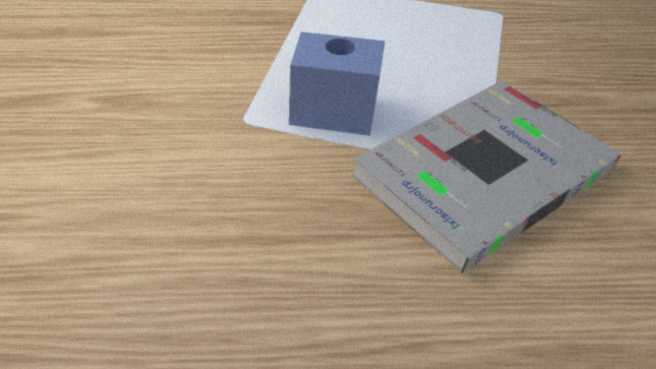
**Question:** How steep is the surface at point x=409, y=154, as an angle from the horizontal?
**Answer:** approximately 0 degrees

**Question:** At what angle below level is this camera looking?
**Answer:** approximately 46 degrees

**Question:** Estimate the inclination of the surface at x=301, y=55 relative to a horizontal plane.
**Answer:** approximately 0 degrees

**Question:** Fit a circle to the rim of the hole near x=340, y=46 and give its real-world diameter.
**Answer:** approximately 3 cm

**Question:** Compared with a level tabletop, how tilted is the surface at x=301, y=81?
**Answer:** approximately 90 degrees

